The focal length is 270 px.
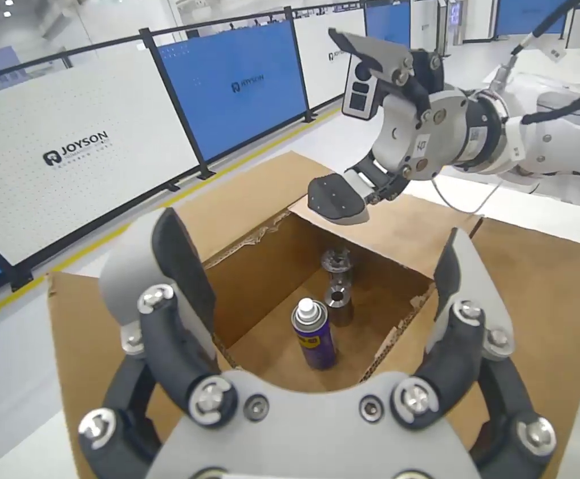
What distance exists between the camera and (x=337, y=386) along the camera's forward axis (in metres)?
0.355

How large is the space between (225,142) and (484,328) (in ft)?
9.397

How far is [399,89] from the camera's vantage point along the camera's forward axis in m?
0.167

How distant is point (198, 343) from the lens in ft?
0.275

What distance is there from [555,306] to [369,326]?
0.236 metres

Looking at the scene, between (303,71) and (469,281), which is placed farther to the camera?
(303,71)

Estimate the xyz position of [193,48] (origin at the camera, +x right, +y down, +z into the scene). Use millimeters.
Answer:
(-803, -1562, 2140)

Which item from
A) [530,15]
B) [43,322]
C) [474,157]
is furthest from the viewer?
[530,15]

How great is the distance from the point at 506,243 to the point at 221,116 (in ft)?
8.860

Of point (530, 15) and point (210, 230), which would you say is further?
point (530, 15)

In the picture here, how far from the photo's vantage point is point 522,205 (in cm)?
53.0

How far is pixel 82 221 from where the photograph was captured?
2039 mm

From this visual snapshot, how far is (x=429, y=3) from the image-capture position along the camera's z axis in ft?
13.255

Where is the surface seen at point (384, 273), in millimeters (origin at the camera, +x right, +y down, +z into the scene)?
(153, 55, 434)

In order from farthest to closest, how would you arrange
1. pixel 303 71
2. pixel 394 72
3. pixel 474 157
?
pixel 303 71 → pixel 474 157 → pixel 394 72

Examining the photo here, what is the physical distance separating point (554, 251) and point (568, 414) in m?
0.160

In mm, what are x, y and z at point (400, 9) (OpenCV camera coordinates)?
(1643, -3480, 3626)

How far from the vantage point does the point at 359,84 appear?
0.254m

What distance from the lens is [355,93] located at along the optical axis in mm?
261

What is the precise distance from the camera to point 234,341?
43.5 cm

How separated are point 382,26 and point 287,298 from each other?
4.605 meters

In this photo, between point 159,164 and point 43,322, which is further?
point 159,164

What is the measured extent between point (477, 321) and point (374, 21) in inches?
183.10
